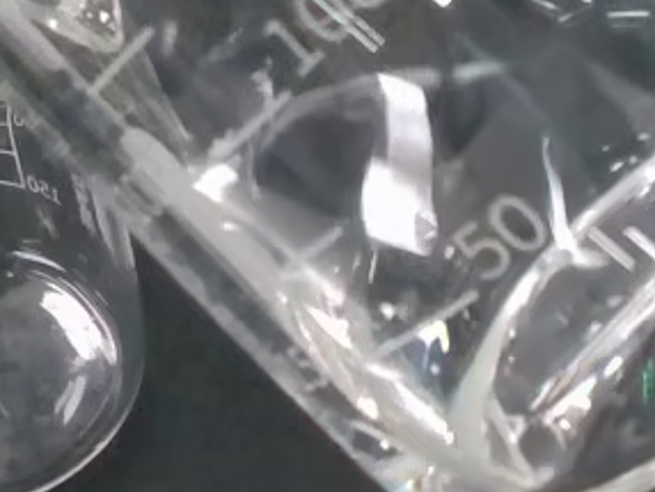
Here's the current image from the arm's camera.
> How far from the camera would you say the surface at (81, 424) is?
(A) 52 millimetres (B) 25 millimetres (C) 230 millimetres (D) 109 millimetres
(C)
> How far from the camera would you say the surface at (14, 271) is?
(A) 421 millimetres (B) 250 millimetres (C) 708 millimetres
(B)
> How far from the camera would you say the surface at (223, 488) is?
(A) 224 millimetres (B) 432 millimetres (C) 836 millimetres
(A)
